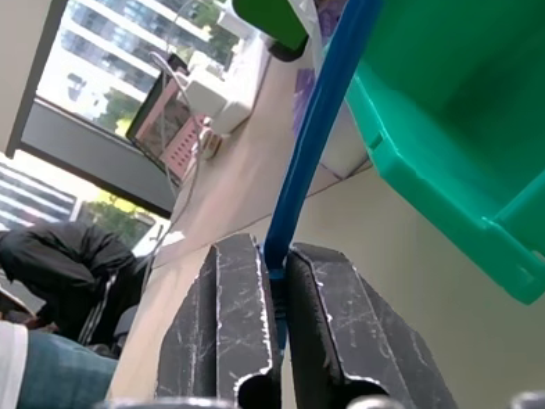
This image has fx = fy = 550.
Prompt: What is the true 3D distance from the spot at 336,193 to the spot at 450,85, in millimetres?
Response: 124 mm.

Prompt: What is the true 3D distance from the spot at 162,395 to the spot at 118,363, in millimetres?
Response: 698 mm.

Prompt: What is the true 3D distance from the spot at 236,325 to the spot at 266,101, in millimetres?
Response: 509 mm.

